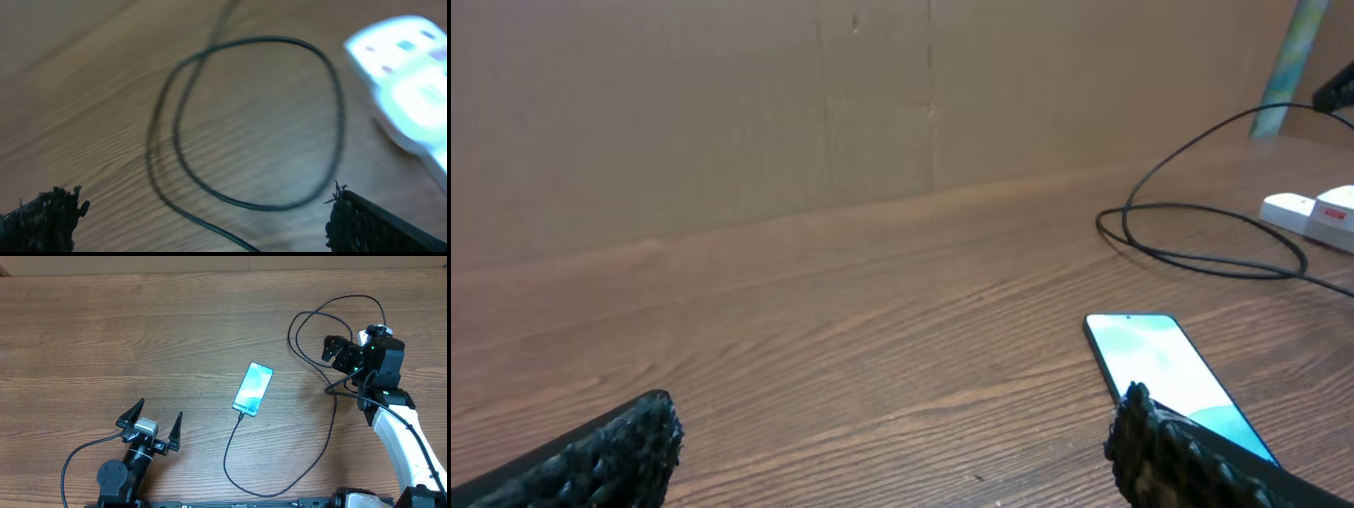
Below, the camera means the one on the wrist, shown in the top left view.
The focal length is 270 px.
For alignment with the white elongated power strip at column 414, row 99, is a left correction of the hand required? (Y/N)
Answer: N
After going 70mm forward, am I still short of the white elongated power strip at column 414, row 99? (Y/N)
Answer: Y
